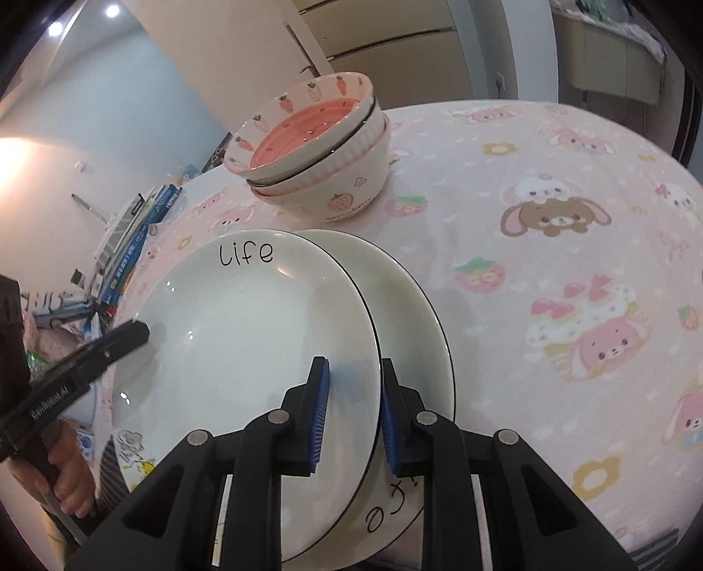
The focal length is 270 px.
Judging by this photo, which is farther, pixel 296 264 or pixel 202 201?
pixel 202 201

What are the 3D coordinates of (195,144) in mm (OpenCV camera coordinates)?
(-1814, -1764, 2391)

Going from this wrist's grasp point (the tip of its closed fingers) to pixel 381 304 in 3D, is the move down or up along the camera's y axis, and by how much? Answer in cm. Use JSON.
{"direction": "up", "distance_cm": 3.3}

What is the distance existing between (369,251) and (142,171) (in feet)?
9.408

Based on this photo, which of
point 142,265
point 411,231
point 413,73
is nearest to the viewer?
point 411,231

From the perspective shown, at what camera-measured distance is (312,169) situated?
145 mm

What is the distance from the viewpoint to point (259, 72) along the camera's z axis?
107.8cm

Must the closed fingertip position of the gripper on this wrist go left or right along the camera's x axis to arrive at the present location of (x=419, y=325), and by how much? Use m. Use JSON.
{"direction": "right", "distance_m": 0.027}

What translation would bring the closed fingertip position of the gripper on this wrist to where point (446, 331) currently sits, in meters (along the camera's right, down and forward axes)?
(0.053, -0.017, 0.016)

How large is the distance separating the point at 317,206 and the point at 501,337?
0.142 metres

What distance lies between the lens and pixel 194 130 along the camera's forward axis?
2.341 meters

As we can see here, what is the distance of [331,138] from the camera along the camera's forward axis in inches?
5.22

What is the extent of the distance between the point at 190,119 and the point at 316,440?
3.576 meters

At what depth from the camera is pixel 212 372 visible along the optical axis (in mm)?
165

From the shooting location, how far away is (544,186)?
16.0cm

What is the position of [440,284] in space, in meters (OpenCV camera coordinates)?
(0.055, -0.007, 0.160)

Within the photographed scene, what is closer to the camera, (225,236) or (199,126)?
(225,236)

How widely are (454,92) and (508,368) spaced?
1.150 m

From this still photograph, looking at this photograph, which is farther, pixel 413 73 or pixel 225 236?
pixel 413 73

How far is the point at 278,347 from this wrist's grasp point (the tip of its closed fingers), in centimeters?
5.0

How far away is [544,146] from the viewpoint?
0.579 feet

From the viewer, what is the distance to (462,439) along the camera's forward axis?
63mm

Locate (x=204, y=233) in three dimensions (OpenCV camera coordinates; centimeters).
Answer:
(-19.6, -8.3, 31.6)

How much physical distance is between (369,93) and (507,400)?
0.193 metres

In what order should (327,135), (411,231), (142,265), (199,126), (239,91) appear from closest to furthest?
(327,135) < (411,231) < (142,265) < (239,91) < (199,126)

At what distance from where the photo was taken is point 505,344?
12.9 cm

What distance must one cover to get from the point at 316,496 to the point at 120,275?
547 millimetres
